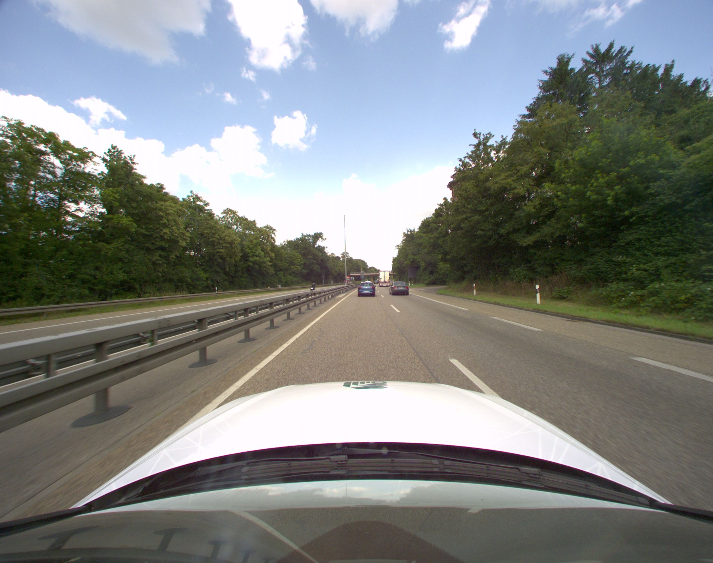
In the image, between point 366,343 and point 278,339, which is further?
point 278,339

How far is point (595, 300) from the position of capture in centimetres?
1271

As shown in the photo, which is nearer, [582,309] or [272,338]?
[272,338]

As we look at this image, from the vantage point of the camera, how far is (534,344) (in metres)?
6.35

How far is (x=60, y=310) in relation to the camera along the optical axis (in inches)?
584

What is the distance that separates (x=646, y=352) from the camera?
5541mm

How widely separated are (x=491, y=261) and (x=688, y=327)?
18.9m

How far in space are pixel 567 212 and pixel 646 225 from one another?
13.1 feet

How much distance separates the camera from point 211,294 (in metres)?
29.2

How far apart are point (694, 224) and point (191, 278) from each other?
37.9 m

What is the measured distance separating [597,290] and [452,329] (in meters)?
9.67

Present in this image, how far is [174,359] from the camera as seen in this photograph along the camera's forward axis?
401cm

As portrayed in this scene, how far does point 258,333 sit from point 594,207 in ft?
62.3

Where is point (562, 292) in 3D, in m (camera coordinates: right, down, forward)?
(11.06, 0.66, 14.64)

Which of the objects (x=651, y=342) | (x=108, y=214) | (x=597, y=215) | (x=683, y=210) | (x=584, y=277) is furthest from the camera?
(x=108, y=214)

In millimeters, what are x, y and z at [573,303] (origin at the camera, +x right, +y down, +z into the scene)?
(10679, 1168, 13403)

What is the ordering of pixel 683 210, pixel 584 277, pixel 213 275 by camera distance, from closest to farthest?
1. pixel 683 210
2. pixel 584 277
3. pixel 213 275

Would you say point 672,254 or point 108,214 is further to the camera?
point 108,214

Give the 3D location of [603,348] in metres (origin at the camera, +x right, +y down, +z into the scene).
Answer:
(5.33, 1.50, 5.87)

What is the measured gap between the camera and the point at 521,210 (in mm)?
18204

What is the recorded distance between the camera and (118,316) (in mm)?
15323

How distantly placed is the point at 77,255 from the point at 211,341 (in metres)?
21.8

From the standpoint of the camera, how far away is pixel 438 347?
617 centimetres
